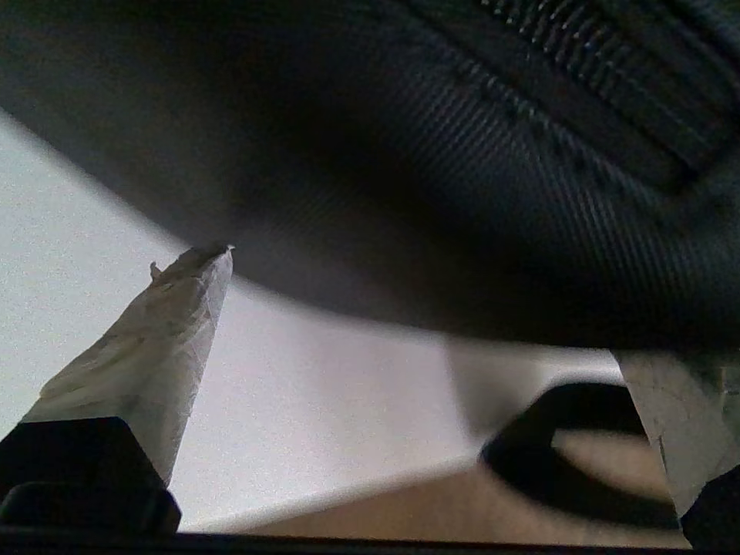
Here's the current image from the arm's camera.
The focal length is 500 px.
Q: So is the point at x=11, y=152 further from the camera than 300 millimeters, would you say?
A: no
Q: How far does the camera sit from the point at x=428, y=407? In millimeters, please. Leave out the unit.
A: 238
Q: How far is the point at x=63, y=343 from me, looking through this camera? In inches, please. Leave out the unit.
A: 7.8
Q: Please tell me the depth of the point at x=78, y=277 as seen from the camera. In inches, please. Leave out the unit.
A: 7.9
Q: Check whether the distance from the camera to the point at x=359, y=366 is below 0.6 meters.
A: yes
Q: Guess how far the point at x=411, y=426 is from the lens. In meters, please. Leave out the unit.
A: 0.233
